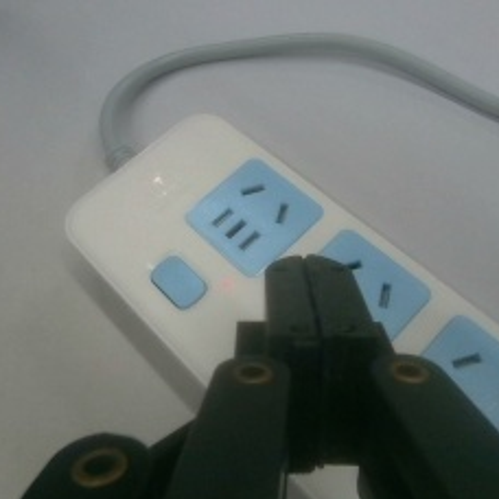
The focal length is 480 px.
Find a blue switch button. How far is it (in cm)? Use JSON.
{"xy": [176, 279], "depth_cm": 14.7}
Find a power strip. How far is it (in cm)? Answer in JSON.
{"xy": [206, 211], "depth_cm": 15.7}
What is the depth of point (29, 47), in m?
0.245
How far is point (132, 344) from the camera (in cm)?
17.0
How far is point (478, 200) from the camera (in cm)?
18.7
